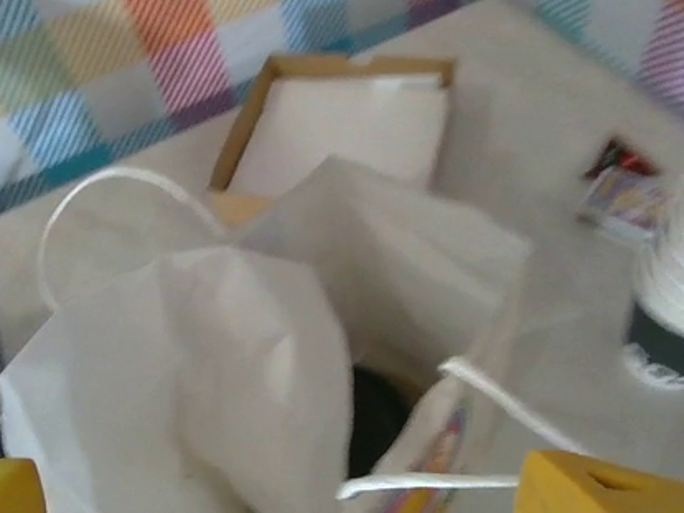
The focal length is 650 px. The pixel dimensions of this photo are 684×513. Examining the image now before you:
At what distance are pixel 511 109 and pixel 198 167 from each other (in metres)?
0.35

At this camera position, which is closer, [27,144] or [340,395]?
[340,395]

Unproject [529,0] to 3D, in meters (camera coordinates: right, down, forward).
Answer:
(0.239, -0.328, 0.856)

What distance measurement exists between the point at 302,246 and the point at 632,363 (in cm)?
31.3

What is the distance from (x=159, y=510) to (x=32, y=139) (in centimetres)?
59.9

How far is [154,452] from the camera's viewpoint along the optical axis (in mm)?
284

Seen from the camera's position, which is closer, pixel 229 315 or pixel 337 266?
pixel 229 315

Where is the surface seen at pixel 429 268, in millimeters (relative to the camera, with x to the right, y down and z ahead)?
(45, 6, 353)

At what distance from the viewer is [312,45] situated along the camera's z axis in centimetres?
84.4

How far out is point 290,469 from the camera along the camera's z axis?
0.33m

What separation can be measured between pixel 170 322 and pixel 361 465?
146mm

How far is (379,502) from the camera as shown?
0.25 m

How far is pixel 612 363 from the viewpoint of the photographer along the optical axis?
0.54m

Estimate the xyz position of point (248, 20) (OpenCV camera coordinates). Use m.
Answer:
(-0.114, -0.284, 0.769)

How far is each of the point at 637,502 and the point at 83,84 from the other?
75.8 centimetres

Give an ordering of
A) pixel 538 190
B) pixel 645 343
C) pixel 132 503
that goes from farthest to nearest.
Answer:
pixel 538 190, pixel 645 343, pixel 132 503

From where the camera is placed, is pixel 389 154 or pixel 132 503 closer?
pixel 132 503

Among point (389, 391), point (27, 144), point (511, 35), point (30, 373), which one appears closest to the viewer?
point (30, 373)

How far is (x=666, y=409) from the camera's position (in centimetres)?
51.5

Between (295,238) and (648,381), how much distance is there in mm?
330

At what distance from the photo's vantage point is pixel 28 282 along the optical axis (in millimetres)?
647

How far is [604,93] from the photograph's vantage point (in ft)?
2.38

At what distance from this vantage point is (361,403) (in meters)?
0.38
